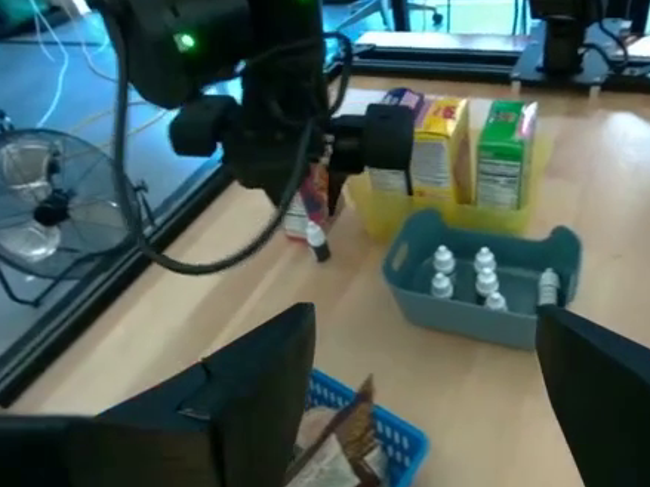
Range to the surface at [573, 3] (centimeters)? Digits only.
54.8
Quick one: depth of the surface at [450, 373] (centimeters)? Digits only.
38.3
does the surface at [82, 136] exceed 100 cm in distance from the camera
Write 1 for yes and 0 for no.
1
